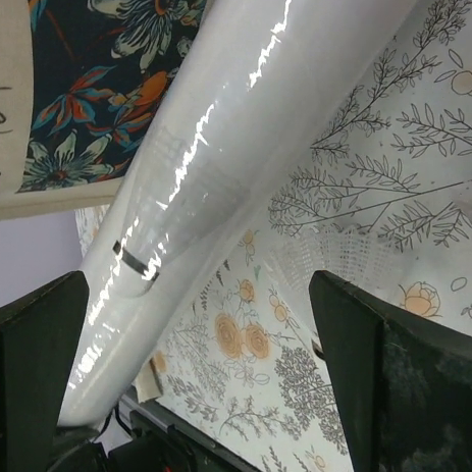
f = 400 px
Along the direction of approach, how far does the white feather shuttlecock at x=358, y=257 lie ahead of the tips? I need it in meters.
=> Estimated 0.047 m.
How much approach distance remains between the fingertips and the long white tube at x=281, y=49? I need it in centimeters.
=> Around 5.7 cm to go.
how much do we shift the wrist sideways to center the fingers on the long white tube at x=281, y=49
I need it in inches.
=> Looks like 1.2 in right.
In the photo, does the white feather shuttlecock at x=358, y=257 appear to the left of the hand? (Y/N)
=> N
